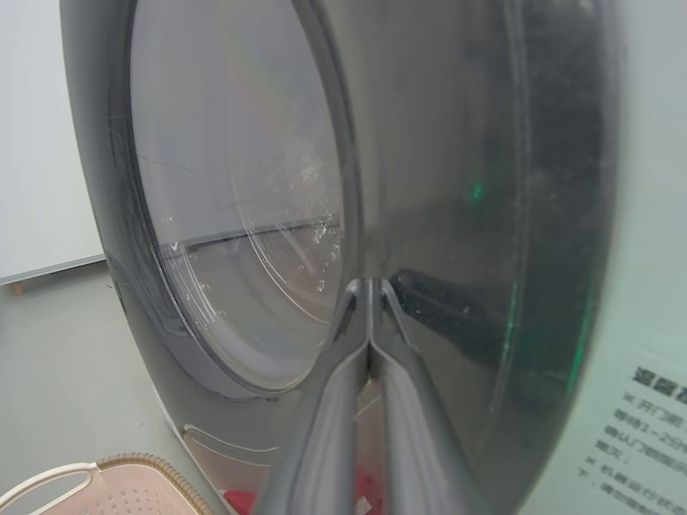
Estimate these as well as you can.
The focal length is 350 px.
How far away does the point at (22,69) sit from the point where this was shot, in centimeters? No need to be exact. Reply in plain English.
The distance from the camera to the point at (22,69) is 74 centimeters.
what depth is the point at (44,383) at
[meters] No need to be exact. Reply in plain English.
The distance from the camera to the point at (44,383) is 0.60 meters.
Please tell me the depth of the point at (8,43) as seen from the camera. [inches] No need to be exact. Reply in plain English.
From the viewpoint of this photo, the point at (8,43) is 28 inches away.
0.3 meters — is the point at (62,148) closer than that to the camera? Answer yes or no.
No.
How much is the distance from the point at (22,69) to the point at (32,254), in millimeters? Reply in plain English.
From the point at (22,69) to the point at (32,254) it is 439 millimeters.
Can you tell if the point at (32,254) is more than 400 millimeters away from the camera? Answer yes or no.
Yes.
